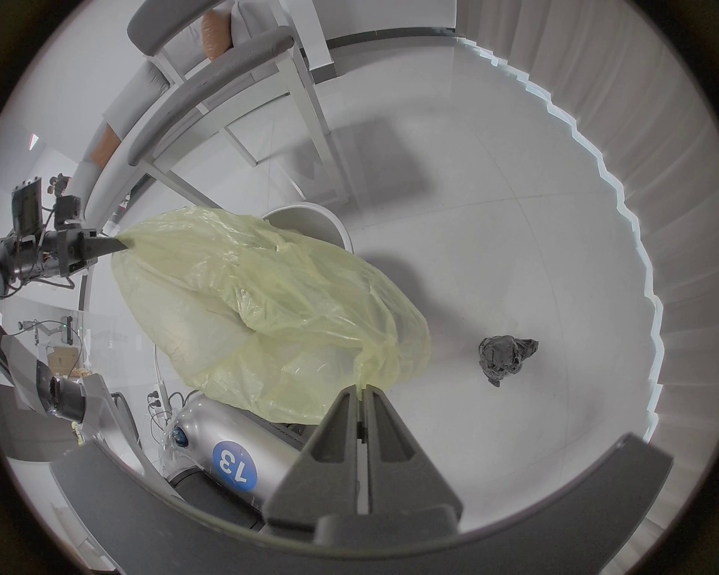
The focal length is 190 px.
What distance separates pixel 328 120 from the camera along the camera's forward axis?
26.02 inches

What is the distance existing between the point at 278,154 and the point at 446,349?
3.028ft

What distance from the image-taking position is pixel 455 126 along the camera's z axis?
1.804ft

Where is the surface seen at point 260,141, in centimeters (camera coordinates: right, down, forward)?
(-47.1, -69.5, 72.1)

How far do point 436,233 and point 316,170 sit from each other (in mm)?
459

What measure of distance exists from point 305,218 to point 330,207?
279mm

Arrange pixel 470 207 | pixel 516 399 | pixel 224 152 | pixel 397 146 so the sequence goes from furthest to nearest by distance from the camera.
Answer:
pixel 224 152 > pixel 397 146 > pixel 470 207 > pixel 516 399

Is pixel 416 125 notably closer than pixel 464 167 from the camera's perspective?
No

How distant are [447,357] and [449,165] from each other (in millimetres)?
569

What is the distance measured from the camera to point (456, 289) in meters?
0.456

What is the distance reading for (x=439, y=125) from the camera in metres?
0.561

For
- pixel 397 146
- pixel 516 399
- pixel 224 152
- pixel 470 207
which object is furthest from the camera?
pixel 224 152

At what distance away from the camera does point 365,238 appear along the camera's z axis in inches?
20.62

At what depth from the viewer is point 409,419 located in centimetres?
41.8

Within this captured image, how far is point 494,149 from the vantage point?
50.6cm

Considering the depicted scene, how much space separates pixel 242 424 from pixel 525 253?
76.4cm

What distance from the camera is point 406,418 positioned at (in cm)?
42.0

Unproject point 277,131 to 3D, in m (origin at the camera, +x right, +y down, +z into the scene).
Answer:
(-0.383, -0.729, 0.711)

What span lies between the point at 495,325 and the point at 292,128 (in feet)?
3.501

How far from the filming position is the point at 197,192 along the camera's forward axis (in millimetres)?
367

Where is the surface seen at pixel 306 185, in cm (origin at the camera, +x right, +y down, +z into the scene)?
(-18.1, -35.1, 60.2)

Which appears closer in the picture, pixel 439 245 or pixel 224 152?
pixel 439 245

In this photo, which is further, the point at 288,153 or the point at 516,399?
the point at 288,153
